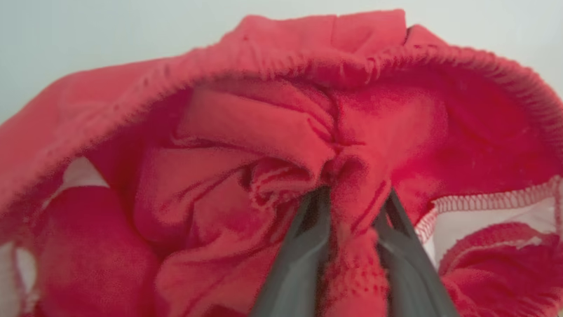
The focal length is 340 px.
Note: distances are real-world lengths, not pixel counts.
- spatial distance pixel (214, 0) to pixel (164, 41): 8.1 centimeters
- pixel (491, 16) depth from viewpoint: 47.3 centimeters
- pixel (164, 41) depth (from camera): 44.9 centimeters
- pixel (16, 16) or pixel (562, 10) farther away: pixel (562, 10)
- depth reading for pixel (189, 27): 44.3 centimeters
